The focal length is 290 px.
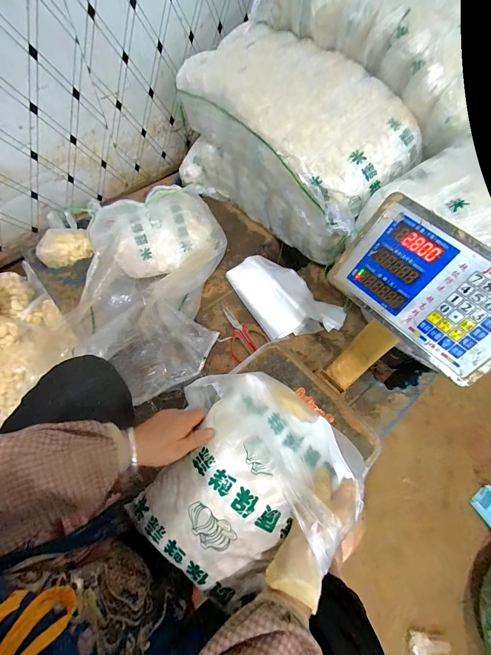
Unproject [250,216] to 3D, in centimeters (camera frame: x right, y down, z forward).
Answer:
(1.6, -36.0, 94.9)

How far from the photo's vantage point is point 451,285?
14.66 inches

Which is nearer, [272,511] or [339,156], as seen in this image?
[272,511]

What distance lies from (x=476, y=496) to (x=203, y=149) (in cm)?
118.7

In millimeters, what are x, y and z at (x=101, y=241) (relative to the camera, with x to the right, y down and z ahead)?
(-351, -211, 715)

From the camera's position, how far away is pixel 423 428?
790mm

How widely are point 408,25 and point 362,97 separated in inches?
4.67

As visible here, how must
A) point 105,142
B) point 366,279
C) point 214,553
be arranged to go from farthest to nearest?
point 105,142 > point 366,279 > point 214,553

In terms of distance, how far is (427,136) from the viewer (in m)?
0.621

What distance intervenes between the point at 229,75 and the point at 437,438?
1.036 metres

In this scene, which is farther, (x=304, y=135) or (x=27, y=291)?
(x=27, y=291)

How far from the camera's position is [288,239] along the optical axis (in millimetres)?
868

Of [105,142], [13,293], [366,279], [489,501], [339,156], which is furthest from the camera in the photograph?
[105,142]

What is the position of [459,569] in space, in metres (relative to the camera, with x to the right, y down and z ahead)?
(0.491, 0.554, 0.668)

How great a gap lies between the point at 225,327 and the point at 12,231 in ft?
2.400

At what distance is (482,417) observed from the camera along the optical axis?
822mm

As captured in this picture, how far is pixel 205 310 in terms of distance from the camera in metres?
0.768

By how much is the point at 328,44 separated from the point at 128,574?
1.048 metres

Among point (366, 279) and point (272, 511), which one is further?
point (366, 279)

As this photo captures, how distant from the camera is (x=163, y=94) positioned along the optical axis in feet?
3.084

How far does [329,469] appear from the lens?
409 millimetres

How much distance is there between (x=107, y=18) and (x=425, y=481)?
1.393 metres

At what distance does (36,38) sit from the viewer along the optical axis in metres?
0.662
